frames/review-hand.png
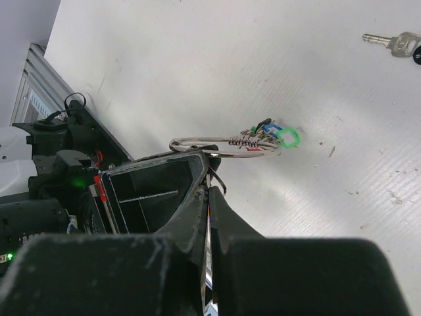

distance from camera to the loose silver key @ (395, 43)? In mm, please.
272 mm
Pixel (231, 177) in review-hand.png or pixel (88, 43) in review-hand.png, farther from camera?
Pixel (88, 43) in review-hand.png
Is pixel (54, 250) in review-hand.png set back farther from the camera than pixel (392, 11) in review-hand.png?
No
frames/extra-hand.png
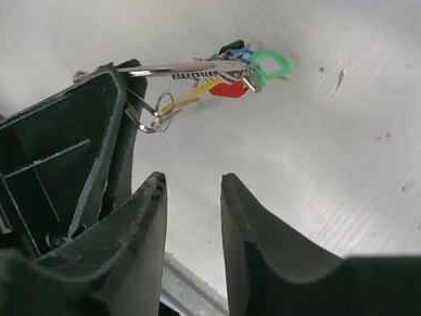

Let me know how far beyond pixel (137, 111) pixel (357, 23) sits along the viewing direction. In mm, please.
139 mm
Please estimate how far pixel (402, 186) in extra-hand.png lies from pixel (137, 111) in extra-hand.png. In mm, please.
237 mm
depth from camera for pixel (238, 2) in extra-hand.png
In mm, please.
358 mm
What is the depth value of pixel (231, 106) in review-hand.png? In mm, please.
375 mm
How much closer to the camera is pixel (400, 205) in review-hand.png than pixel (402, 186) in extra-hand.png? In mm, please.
45 mm
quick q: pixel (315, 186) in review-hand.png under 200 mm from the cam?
No
